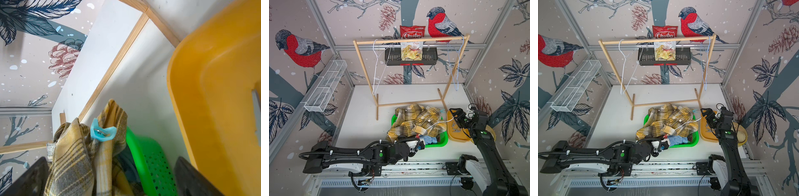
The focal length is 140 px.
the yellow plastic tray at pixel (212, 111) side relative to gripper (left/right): right
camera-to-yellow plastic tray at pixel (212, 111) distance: 0.188 m
